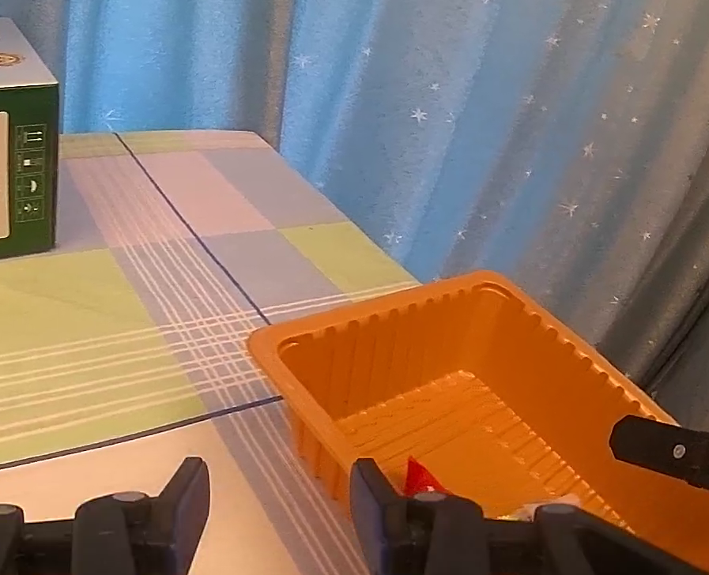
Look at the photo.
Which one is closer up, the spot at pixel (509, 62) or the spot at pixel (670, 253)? spot at pixel (509, 62)
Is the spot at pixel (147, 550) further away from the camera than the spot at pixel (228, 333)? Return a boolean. false
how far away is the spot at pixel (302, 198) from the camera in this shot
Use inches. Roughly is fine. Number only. 23
